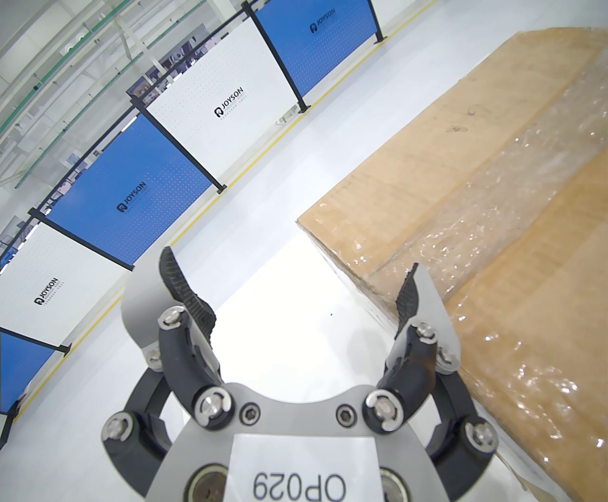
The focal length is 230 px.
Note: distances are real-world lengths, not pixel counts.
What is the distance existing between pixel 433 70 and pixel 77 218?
3.613m

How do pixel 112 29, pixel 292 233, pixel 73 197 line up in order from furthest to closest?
pixel 112 29, pixel 73 197, pixel 292 233

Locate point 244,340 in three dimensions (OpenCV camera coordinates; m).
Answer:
(-0.246, 0.410, 1.107)

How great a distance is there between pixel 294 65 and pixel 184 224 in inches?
88.41

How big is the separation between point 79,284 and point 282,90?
3.197 m

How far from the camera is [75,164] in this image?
6.673 ft

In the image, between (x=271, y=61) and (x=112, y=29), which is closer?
(x=271, y=61)

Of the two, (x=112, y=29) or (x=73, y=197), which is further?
(x=112, y=29)

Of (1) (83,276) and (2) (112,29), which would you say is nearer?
(1) (83,276)

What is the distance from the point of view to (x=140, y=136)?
2141 millimetres

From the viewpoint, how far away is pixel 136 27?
545.4 cm

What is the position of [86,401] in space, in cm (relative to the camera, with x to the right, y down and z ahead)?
(-172.2, 119.7, 172.6)

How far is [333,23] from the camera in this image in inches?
97.38

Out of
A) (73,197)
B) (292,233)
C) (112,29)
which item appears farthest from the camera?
(112,29)

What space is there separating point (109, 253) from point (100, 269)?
0.234 metres

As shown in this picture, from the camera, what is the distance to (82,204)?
213.8 cm

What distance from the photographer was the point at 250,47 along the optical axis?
87.77 inches

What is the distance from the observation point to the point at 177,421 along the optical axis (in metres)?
1.144

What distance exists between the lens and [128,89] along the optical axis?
5.835 metres

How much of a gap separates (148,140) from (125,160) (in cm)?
30.1

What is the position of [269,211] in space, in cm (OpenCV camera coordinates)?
(-21.2, -37.4, 188.4)

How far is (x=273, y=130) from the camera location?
9.004 feet

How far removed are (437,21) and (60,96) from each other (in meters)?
8.194
